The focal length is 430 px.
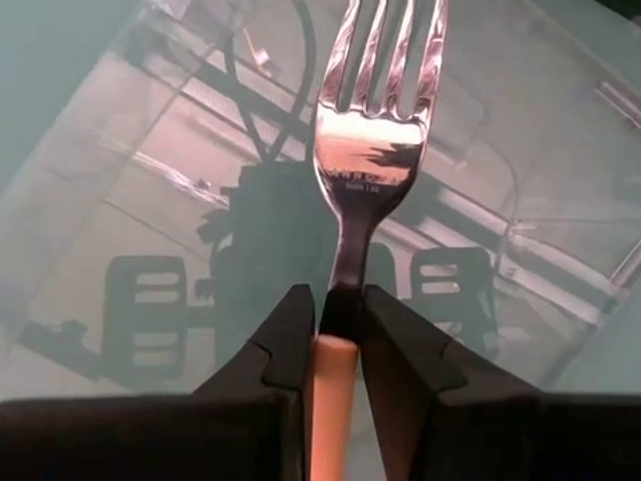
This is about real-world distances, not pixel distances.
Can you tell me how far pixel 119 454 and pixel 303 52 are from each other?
104 millimetres

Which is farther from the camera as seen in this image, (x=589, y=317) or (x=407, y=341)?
(x=589, y=317)

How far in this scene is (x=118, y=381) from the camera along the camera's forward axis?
116 millimetres

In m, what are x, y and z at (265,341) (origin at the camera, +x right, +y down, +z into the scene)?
(-0.010, 0.017, 0.075)

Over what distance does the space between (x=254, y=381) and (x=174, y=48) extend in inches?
3.69

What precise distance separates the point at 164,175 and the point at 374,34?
0.064m

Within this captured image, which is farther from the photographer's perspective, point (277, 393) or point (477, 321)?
point (477, 321)

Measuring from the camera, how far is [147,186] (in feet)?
0.377

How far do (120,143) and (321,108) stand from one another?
5.7cm

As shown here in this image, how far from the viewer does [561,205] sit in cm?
11.3

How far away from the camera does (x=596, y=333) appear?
0.114m

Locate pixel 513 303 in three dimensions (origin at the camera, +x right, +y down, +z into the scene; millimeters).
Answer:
(48, 16, 113)

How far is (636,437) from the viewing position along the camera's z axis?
0.122 feet

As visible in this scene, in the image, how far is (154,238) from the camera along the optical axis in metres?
0.115

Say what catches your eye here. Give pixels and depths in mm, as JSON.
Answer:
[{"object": "tan handle", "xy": [334, 368], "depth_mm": 93}, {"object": "fork", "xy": [365, 148], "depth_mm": 98}]

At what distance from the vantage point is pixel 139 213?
115 mm

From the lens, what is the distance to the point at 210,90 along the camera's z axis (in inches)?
4.49

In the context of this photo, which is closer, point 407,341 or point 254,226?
point 407,341
